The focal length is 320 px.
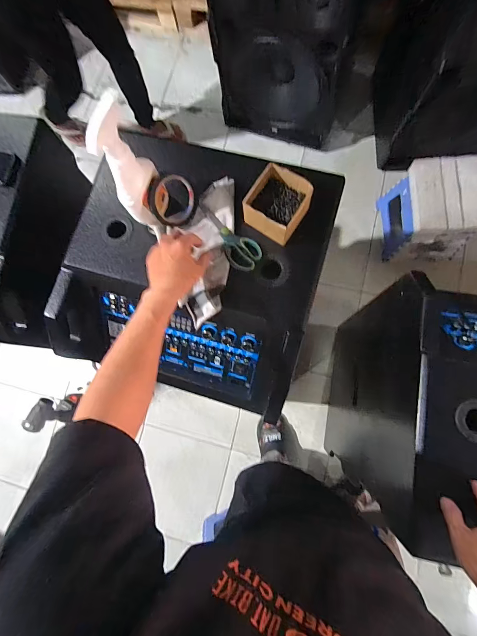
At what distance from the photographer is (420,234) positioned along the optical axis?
1.193 meters

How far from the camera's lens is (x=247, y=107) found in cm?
150.0

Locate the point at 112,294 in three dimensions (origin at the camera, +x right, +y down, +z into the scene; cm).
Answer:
(-27.3, -5.1, 69.4)

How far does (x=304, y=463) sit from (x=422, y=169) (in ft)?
4.001

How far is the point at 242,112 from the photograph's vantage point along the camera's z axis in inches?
60.63

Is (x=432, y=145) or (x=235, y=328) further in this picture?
(x=432, y=145)

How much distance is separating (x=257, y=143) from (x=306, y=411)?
4.253ft

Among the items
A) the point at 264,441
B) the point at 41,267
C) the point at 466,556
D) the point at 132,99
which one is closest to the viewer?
the point at 466,556

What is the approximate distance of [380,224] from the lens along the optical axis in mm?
1474

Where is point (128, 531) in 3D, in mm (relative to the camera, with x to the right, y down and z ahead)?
(-81, 157, 237)

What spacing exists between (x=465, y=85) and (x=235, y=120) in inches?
37.61

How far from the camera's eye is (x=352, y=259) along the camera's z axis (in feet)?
4.894

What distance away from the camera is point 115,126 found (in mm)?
462

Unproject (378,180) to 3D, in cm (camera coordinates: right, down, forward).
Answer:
(66.7, -65.8, 153.0)

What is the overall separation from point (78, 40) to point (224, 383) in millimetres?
1859

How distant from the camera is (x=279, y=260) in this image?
61.7cm

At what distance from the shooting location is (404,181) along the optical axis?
128.2 centimetres

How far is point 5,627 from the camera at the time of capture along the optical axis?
169mm

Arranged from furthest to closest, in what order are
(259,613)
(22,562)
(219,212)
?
1. (219,212)
2. (259,613)
3. (22,562)

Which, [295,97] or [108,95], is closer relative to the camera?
[108,95]

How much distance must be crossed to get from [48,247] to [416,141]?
1.448 m

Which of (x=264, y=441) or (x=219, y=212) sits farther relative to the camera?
(x=264, y=441)

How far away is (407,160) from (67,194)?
1352 mm
